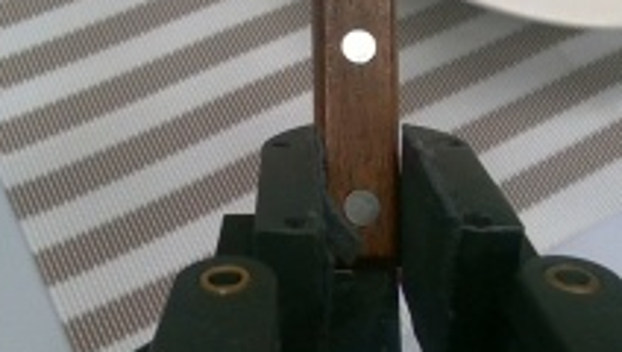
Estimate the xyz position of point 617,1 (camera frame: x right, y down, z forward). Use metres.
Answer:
(0.096, -0.055, 0.201)

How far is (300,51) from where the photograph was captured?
218 millimetres

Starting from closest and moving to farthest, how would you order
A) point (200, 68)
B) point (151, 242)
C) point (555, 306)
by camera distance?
point (555, 306), point (151, 242), point (200, 68)

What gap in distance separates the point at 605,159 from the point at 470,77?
0.172 ft

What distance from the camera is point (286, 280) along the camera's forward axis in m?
0.075

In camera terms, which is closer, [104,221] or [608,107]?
[104,221]

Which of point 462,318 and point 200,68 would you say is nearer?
point 462,318

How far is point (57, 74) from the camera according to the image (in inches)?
8.16

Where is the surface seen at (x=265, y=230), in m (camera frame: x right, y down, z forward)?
(-0.005, 0.006, 0.074)

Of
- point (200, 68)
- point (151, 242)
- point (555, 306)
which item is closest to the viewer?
point (555, 306)

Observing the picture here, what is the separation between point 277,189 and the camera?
0.083 metres

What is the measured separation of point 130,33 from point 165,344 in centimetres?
17.5

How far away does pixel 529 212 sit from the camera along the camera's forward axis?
205 millimetres

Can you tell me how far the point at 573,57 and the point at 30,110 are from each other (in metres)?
0.186

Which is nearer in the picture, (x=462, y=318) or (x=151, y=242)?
(x=462, y=318)

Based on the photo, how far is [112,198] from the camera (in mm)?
194

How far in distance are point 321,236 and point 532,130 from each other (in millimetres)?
160

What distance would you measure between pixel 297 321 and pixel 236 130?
136mm

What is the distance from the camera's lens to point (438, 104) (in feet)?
0.709

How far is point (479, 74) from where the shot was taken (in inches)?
8.73

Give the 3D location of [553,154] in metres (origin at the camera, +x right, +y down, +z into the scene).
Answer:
(0.080, -0.007, 0.213)

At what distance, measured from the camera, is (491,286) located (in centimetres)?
7.5

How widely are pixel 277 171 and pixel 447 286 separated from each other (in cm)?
2.7
